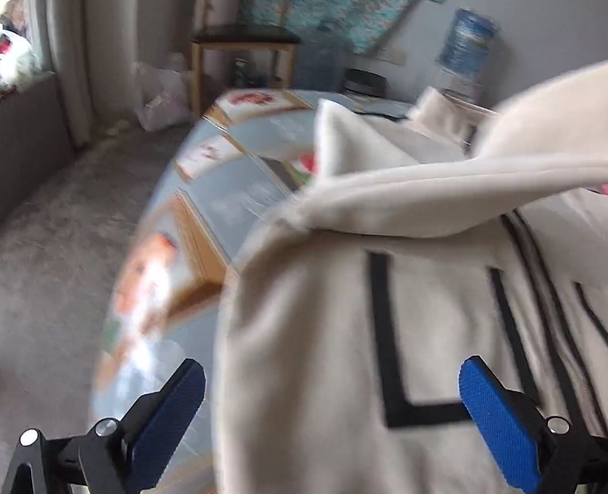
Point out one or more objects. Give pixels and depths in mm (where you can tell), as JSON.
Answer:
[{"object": "cream zip hoodie", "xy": [434, 349], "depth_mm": 171}, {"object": "patterned blue sheet", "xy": [207, 214], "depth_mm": 233}, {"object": "grey box", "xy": [5, 157]}, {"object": "wooden chair", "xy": [243, 44], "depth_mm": 993}]

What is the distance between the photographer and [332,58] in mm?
1477

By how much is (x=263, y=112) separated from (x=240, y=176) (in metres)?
0.14

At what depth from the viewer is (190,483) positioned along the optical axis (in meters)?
0.11

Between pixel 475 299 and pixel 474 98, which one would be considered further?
pixel 474 98

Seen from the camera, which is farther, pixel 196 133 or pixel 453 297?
pixel 196 133

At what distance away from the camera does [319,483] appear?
0.372ft

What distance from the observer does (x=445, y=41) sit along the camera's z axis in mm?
1407

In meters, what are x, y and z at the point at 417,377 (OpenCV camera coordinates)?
(0.062, 0.072, 0.157)

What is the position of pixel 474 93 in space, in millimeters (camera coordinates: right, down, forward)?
(949, -911, 1476)

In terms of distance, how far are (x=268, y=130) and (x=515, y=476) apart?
35.2 centimetres

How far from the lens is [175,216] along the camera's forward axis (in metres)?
0.24

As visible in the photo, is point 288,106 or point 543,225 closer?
point 543,225

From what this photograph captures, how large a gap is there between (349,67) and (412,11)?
52.9cm

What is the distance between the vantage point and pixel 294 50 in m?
1.06

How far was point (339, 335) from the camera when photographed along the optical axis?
0.17 m

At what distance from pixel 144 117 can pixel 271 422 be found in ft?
4.55

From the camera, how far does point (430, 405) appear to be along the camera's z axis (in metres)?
0.14
